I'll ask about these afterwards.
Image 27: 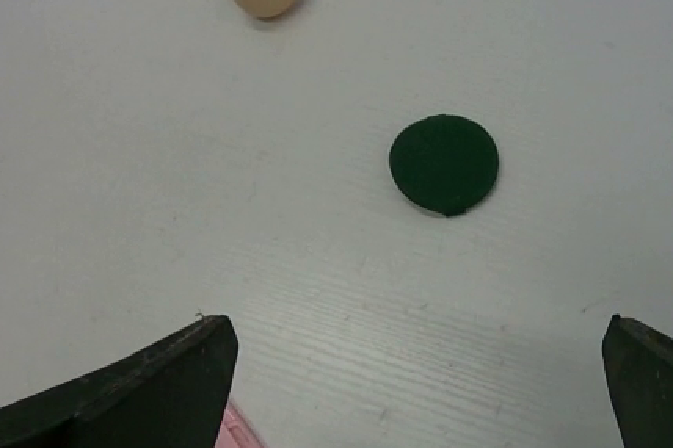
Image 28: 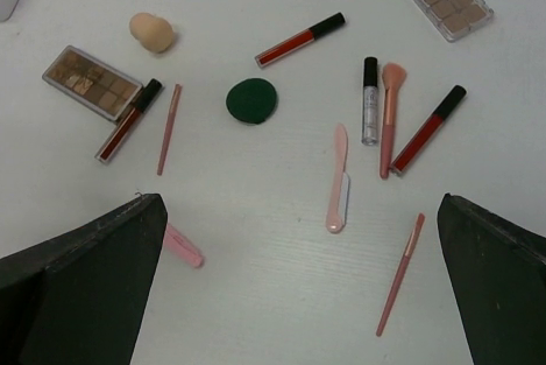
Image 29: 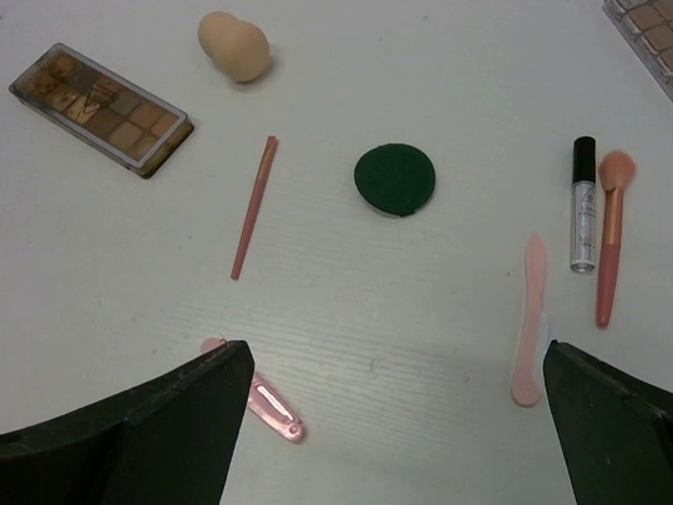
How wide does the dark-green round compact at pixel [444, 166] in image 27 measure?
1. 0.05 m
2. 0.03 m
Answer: 1
